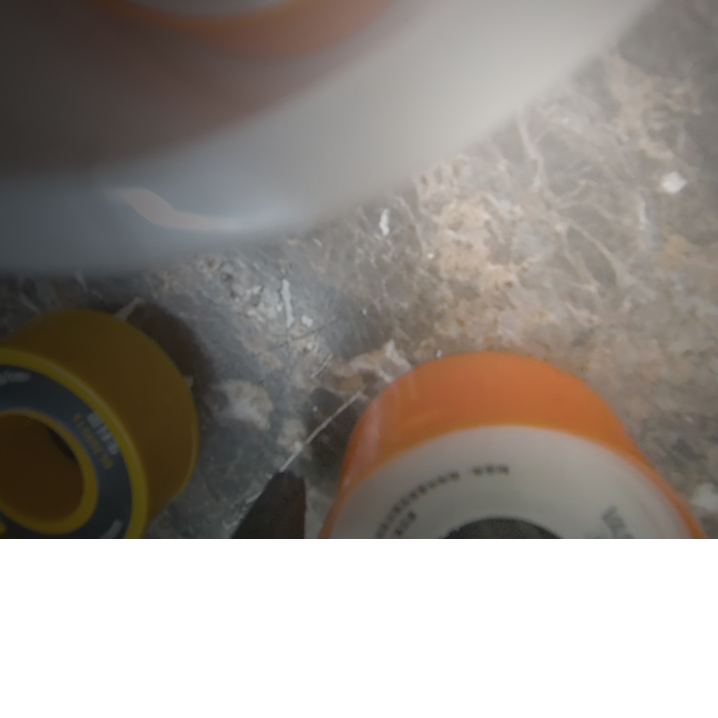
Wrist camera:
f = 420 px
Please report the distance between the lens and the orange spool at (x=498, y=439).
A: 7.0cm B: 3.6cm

A

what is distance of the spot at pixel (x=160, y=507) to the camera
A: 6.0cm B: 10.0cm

B

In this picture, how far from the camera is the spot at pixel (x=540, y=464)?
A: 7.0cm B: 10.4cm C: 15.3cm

A

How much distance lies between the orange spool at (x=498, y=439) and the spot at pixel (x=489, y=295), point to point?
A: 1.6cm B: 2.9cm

B

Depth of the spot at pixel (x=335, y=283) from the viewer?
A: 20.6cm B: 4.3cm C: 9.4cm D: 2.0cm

C

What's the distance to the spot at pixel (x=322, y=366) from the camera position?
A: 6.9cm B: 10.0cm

B

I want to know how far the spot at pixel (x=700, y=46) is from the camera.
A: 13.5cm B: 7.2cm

B

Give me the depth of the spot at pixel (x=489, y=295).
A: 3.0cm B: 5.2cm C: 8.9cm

C

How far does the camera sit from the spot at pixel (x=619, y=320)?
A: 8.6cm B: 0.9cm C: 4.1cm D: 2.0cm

A

